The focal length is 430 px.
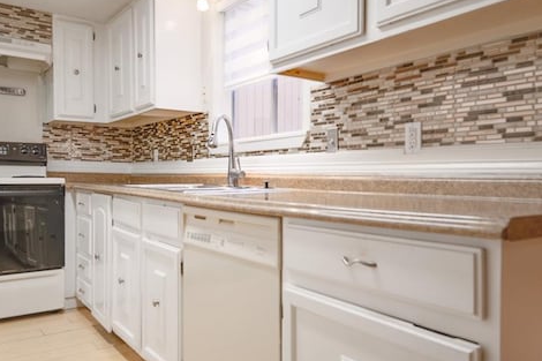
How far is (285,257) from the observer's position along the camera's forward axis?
1.17 m

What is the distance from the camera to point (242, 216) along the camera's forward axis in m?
1.33

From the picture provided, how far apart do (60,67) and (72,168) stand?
0.83 meters

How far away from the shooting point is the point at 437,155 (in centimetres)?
151

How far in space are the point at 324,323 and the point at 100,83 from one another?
3116 millimetres

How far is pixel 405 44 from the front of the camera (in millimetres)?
1483

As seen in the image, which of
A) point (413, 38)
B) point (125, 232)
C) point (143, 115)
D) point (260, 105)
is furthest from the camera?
point (143, 115)

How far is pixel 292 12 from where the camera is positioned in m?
1.70

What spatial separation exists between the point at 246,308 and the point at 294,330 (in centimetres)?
23

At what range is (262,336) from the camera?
4.09ft

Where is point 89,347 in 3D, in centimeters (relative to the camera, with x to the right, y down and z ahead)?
(-101, 93, 240)

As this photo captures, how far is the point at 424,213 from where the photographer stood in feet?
2.77

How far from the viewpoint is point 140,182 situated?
3733 millimetres

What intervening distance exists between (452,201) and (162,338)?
1.30m

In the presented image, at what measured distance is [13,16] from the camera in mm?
3257

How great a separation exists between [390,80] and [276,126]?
88cm

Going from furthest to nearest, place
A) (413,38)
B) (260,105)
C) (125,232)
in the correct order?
(260,105)
(125,232)
(413,38)

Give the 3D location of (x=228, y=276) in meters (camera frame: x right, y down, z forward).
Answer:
(-0.14, 0.31, 1.40)

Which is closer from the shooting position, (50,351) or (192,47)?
(50,351)

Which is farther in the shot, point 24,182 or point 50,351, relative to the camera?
point 24,182

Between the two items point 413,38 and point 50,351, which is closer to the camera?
point 413,38

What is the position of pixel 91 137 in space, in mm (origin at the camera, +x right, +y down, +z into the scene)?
(-1554, -370, 3766)

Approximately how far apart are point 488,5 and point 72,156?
134 inches
